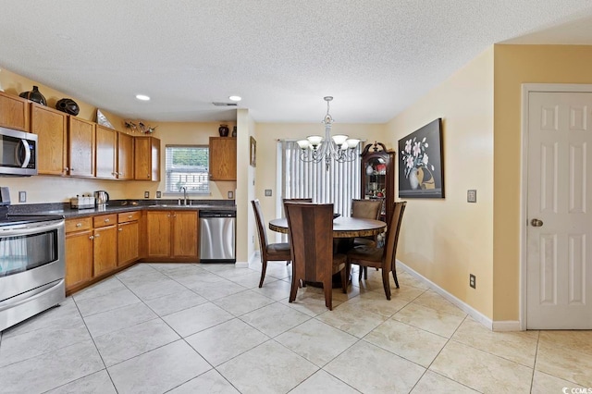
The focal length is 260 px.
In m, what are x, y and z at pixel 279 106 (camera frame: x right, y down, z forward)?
(-0.24, -1.33, 3.83)

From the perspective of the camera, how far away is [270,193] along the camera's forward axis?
4742mm

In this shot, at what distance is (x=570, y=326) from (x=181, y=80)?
4410 mm

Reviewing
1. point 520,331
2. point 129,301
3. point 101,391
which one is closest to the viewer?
point 101,391

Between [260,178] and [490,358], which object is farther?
[260,178]

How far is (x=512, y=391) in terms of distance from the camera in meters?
1.51

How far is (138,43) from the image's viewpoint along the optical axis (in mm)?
2229

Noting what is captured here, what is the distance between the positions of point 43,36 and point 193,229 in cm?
278

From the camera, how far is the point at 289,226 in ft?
8.79

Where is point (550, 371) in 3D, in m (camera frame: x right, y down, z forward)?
(1.65, 1.13, 1.69)

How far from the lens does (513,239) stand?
222 cm

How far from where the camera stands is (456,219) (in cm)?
270

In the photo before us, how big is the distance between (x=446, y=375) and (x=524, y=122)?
2091 mm

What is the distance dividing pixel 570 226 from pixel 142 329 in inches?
145

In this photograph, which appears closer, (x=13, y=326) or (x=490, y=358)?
(x=490, y=358)

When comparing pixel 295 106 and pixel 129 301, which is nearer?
pixel 129 301

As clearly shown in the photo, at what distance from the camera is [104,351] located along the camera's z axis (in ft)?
6.16

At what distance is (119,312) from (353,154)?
406 centimetres

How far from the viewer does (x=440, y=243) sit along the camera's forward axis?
9.78ft

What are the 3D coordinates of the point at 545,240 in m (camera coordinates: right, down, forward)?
(2.11, 0.36, 2.20)

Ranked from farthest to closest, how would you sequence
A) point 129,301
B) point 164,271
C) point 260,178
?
point 260,178
point 164,271
point 129,301

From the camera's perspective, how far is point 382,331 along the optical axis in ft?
7.09

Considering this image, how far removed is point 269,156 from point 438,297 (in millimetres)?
3320
